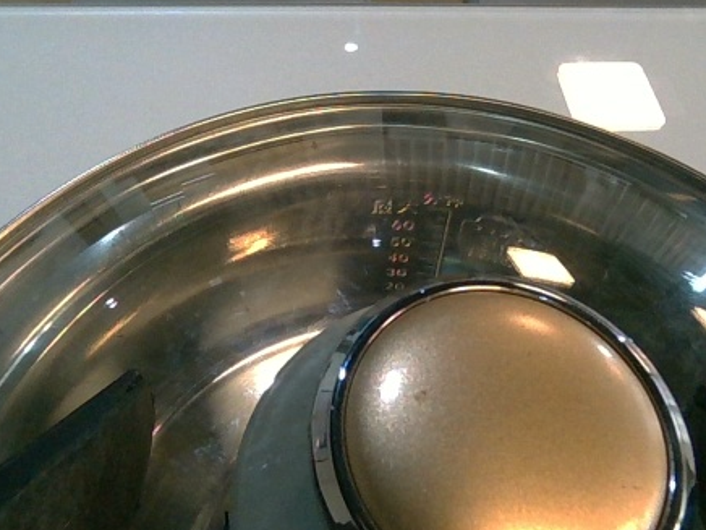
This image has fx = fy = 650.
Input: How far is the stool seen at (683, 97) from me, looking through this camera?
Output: not found
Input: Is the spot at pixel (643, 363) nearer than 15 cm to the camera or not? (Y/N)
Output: Y
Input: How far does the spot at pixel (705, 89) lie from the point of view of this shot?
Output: ~43.8 cm
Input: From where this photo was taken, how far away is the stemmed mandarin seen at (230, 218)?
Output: not in this picture
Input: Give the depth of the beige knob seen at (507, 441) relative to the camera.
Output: ~7.4 cm
